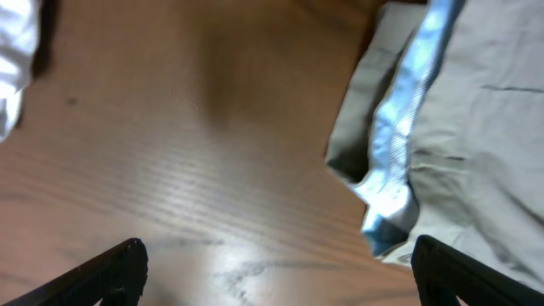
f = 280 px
- the khaki-grey garment at (477, 158) sideways distance from gripper: right: 17.7 cm
- distance from camera to the khaki-grey garment at (477, 158): 23.7 cm
